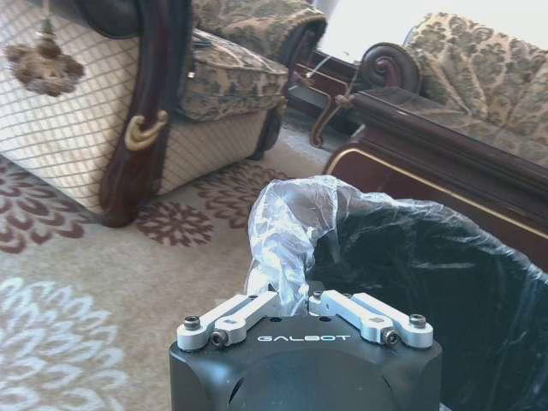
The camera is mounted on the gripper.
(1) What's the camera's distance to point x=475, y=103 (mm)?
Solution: Approximately 1648 millimetres.
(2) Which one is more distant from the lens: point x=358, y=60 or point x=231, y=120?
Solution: Point x=358, y=60, it's more distant.
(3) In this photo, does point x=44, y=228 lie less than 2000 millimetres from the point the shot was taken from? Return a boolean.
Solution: True
